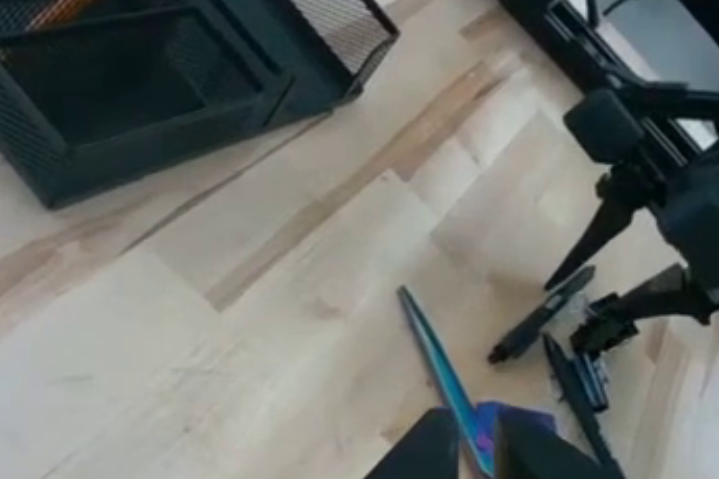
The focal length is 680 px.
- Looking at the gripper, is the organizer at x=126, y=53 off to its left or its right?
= left
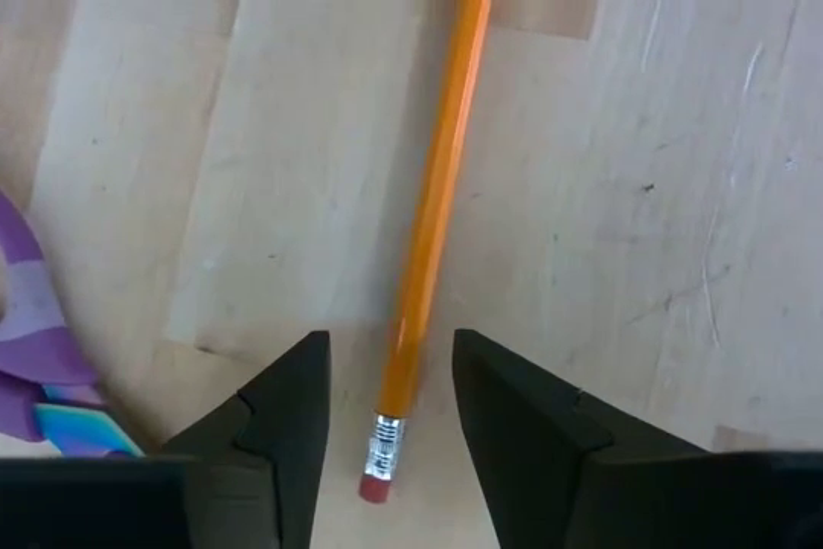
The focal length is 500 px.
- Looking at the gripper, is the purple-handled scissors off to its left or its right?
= left
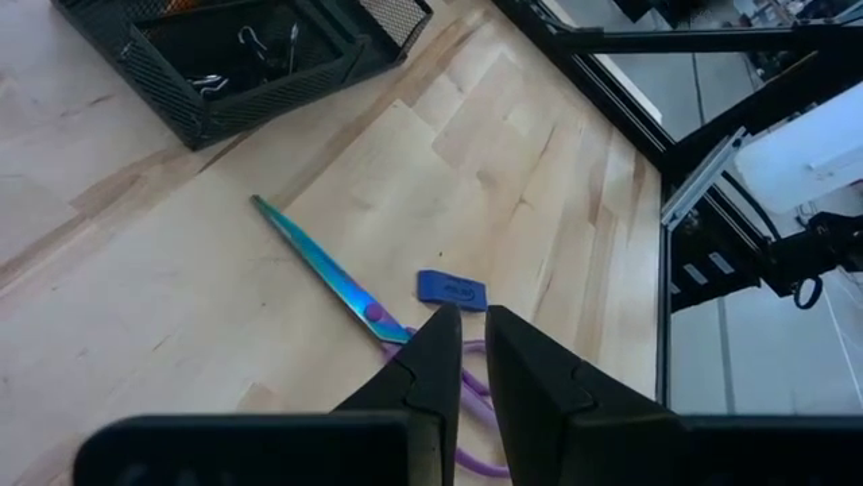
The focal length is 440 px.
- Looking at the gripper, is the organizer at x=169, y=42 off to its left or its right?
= left
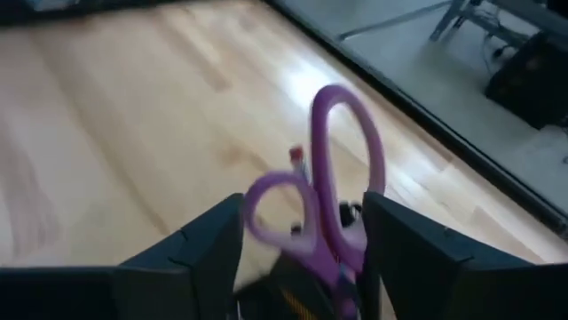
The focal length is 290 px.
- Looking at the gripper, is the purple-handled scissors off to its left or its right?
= right
